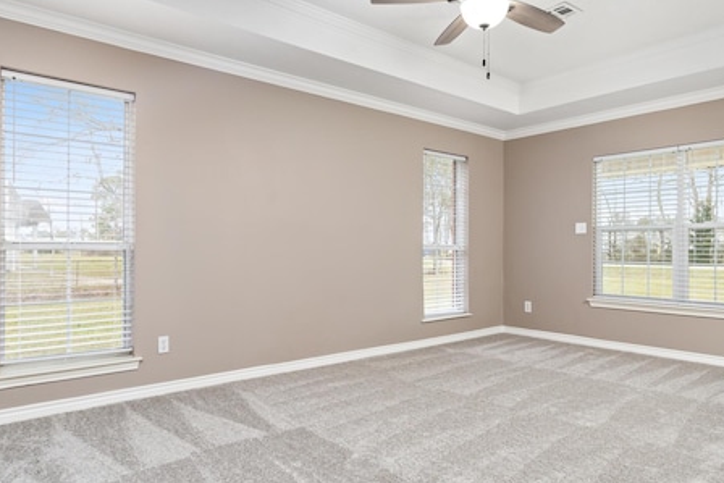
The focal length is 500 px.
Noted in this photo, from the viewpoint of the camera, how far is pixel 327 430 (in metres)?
2.85

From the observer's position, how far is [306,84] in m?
4.45

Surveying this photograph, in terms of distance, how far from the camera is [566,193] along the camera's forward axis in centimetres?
563

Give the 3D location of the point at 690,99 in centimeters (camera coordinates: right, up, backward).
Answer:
(310, 133, -468)

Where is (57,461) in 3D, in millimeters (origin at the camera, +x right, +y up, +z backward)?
(-1516, -1099, -2460)

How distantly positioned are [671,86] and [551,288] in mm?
2366

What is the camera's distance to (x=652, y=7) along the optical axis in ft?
12.0

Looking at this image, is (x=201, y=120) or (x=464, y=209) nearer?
(x=201, y=120)

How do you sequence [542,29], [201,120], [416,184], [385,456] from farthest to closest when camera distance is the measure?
[416,184] → [201,120] → [542,29] → [385,456]

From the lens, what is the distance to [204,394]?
3566 mm

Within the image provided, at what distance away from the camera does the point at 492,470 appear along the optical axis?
2305 mm

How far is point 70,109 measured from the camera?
3383 millimetres

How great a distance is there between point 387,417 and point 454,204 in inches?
129

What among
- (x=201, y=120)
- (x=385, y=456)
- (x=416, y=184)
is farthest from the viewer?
(x=416, y=184)

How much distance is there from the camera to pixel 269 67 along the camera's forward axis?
4130mm

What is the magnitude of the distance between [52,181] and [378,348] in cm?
307

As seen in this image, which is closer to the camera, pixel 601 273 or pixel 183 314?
pixel 183 314

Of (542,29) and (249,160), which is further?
(249,160)

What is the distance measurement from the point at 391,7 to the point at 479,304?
3.51 metres

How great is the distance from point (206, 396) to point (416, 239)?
268 centimetres

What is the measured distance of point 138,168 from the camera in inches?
141

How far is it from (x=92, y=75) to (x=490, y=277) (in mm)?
4555

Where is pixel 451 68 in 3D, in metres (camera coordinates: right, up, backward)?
(0.84, 1.61, -4.73)
